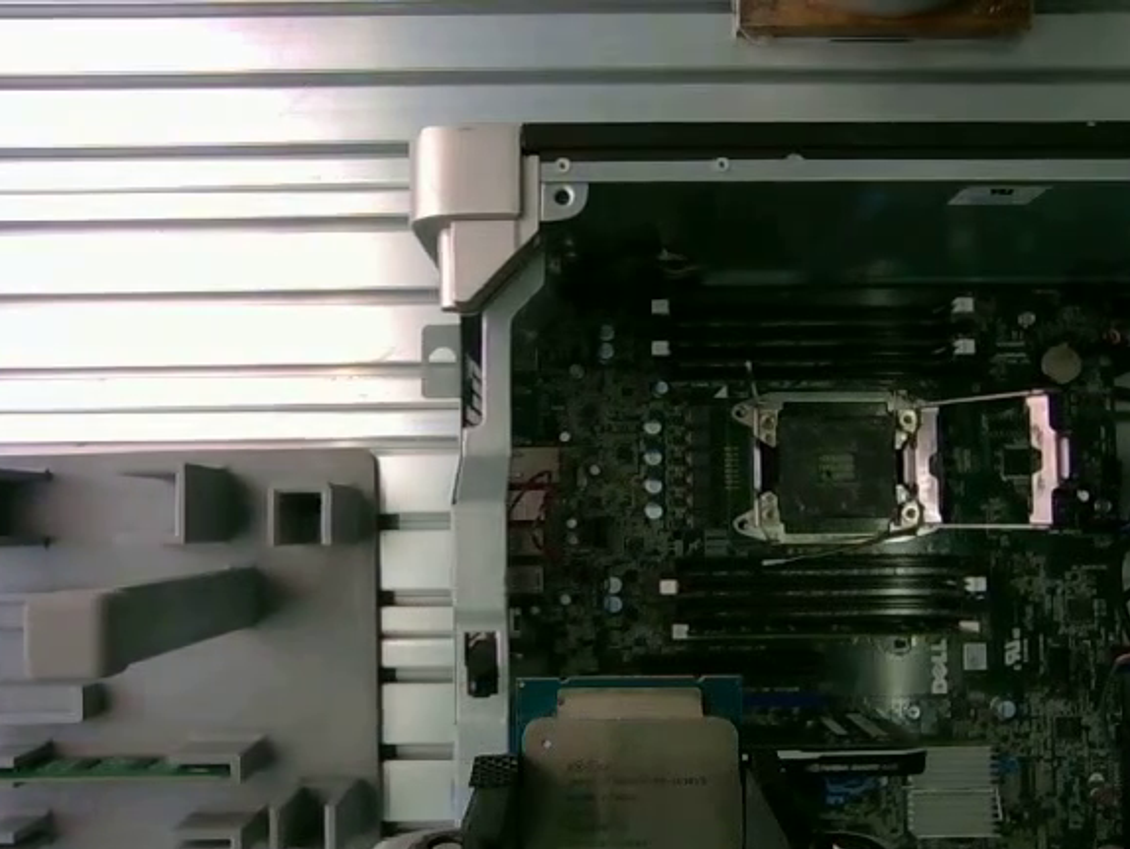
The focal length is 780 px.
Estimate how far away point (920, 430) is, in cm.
38.2
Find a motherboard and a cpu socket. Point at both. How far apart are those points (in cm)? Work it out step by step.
Motherboard: at (839, 501), depth ~ 38.6 cm
Cpu socket: at (839, 461), depth ~ 38.8 cm
Difference across the image ~ 2.0 cm
Depth difference = 38.8 - 38.6 = 0.2 cm
Straight-line distance = sqrt(difference across the image**2 + depth difference**2) = sqrt(2.0**2 + 0.2**2) = 2.0 cm
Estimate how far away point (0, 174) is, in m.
0.419
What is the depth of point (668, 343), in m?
0.380
